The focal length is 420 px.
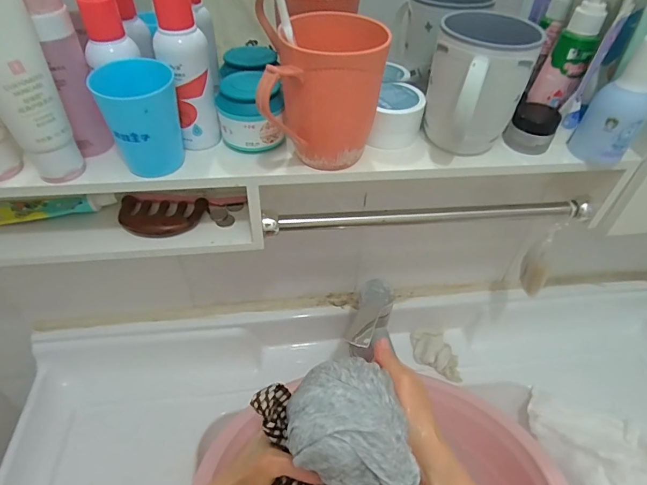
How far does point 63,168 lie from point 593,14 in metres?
0.487

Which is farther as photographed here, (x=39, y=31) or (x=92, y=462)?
(x=92, y=462)

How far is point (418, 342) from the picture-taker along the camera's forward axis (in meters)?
0.700

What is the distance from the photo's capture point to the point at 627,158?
0.428m

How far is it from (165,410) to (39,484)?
6.81 inches

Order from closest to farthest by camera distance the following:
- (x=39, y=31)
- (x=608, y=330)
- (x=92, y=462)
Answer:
(x=39, y=31) → (x=92, y=462) → (x=608, y=330)

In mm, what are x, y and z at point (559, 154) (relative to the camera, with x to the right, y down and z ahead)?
(235, -88, 418)

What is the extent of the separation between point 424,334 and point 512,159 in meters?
0.380

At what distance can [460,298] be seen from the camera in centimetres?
69.2

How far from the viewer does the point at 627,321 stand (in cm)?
71.7

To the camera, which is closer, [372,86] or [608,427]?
[372,86]

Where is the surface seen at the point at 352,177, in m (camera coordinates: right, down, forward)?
(0.027, -0.062, 0.398)

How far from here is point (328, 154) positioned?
37.0cm

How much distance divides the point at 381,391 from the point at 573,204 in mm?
322

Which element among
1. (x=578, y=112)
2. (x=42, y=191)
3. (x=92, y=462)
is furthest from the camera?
(x=92, y=462)

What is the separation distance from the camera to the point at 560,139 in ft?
1.379

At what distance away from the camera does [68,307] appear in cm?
69.3

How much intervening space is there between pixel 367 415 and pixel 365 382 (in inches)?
1.23

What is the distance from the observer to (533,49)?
338mm

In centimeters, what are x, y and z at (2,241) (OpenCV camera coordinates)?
(-33.5, -0.1, 43.8)

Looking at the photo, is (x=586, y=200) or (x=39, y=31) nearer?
(x=39, y=31)

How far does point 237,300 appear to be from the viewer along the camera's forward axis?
0.659m

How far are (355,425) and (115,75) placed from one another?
12.71 inches
